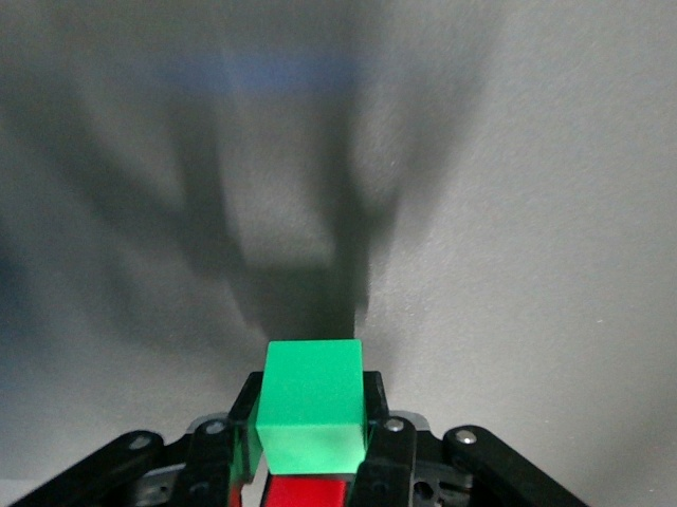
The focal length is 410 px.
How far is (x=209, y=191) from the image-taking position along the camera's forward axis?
5.33 inches

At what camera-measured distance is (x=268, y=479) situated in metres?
0.151

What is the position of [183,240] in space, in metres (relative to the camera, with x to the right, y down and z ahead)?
(-0.057, -0.006, 0.147)

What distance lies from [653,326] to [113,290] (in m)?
0.222

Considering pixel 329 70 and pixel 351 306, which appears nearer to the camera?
pixel 329 70

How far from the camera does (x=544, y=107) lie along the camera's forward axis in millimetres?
117

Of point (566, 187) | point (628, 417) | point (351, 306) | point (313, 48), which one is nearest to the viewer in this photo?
point (313, 48)

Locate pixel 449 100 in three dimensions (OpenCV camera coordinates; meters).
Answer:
(0.031, -0.045, 0.117)

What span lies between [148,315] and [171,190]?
63mm

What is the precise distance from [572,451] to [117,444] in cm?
23.3

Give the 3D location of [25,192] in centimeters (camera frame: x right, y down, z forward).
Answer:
(-10.6, -2.2, 13.7)

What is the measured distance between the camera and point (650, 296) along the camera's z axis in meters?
0.160

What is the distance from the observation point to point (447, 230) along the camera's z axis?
143mm

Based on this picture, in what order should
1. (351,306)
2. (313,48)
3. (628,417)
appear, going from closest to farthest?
1. (313,48)
2. (351,306)
3. (628,417)

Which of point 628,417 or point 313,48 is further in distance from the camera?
point 628,417

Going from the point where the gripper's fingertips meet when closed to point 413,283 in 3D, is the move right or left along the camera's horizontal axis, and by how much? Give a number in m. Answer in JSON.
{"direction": "right", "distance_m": 0.038}

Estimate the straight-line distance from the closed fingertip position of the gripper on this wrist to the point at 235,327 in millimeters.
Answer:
49

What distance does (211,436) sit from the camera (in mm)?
114

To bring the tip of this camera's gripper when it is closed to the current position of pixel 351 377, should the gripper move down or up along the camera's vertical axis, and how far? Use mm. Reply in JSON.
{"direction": "up", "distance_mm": 23}

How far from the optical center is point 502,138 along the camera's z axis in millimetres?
123

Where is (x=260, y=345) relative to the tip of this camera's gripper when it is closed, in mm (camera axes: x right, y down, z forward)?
(-25, -23, 17)

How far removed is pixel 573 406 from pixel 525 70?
0.556 feet

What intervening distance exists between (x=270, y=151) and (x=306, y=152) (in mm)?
11

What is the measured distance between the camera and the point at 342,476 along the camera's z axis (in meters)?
0.146

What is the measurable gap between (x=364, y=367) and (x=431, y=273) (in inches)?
2.39

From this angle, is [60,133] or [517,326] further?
[517,326]

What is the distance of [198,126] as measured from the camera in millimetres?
122
